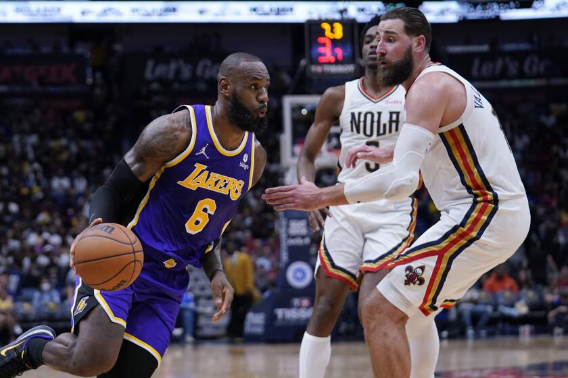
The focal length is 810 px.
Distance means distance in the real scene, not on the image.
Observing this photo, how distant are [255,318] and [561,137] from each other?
43.3 feet

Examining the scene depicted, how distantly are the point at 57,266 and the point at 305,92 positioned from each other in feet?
31.1

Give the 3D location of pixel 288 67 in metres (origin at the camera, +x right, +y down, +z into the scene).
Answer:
(0.13, -3.68, 24.48)

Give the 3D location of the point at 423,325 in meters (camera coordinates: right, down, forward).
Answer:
(0.81, 0.79, 4.68)

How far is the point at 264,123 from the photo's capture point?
4.58m

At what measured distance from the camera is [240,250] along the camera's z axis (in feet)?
52.3

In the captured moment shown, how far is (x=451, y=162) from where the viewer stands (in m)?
4.29

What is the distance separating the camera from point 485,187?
424 cm

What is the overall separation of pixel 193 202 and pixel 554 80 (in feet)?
67.8

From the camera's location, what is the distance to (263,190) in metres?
21.1

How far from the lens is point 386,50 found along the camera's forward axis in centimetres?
437

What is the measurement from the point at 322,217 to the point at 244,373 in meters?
3.38

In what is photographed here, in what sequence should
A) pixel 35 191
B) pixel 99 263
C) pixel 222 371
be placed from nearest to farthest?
pixel 99 263
pixel 222 371
pixel 35 191

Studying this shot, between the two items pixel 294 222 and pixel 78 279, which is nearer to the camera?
pixel 78 279

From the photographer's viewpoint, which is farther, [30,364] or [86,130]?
[86,130]

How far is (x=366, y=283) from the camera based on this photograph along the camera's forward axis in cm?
532

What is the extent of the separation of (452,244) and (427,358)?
0.86m

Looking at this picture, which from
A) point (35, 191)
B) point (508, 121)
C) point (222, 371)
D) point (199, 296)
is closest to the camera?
point (222, 371)

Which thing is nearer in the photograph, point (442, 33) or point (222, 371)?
point (222, 371)

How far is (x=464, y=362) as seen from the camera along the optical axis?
9.12 m

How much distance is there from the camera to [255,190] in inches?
849

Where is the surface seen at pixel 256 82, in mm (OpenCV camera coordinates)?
(-154, -598, 4531)

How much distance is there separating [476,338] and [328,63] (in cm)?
554
